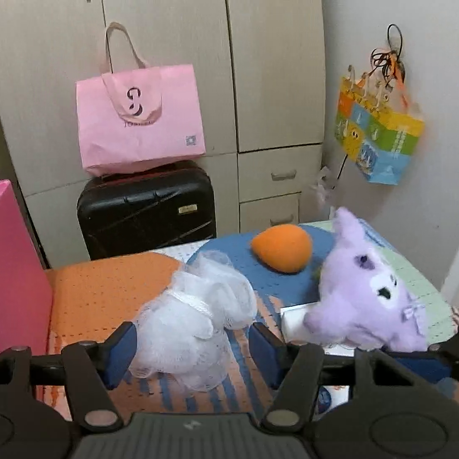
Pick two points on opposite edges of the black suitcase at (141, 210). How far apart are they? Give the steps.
Actual size: about 34.7 cm
Endpoints: (79, 222), (213, 197)
Size in pixels = sqrt((213 - 79)^2 + (222 - 197)^2) = 136 px
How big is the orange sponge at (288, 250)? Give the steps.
Actual size: about 4.5 cm
Endpoints: (264, 231), (306, 264)
Size in pixels = sqrt((306 - 264)^2 + (264 - 231)^2) = 53 px
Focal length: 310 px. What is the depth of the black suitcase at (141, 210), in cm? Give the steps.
Distance from the camera = focal length * actual size / size in pixels = 310 * 34.7 / 136 = 79.1 cm
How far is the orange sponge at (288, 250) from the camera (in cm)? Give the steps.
Distance from the camera = focal length * actual size / size in pixels = 310 * 4.5 / 53 = 26.3 cm
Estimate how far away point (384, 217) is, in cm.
78.2
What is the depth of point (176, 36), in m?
0.71
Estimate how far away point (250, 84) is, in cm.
83.8
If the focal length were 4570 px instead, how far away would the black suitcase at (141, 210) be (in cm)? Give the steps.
Distance from the camera = focal length * actual size / size in pixels = 4570 * 34.7 / 136 = 1166.0 cm
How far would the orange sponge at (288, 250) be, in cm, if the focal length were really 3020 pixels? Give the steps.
Distance from the camera = focal length * actual size / size in pixels = 3020 * 4.5 / 53 = 256.4 cm
